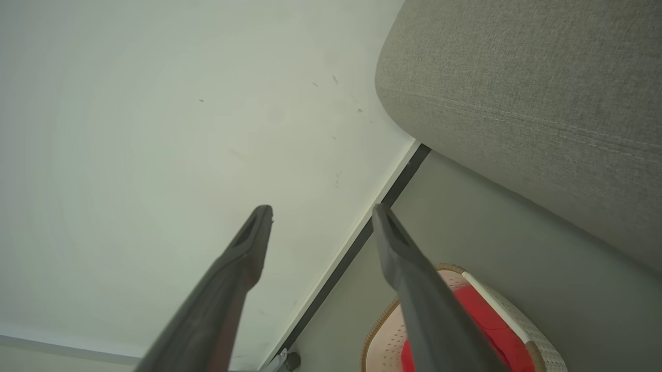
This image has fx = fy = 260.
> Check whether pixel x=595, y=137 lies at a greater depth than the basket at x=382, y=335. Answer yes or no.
no
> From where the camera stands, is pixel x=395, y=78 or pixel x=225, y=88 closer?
pixel x=395, y=78
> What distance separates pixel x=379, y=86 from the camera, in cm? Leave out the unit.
42.7
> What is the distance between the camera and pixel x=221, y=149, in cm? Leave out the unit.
59.2
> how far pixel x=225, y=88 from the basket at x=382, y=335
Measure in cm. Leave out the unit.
61.2
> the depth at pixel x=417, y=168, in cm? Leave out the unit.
72.1
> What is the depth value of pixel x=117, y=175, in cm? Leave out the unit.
57.0
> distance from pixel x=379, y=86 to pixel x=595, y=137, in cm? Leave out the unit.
33.1
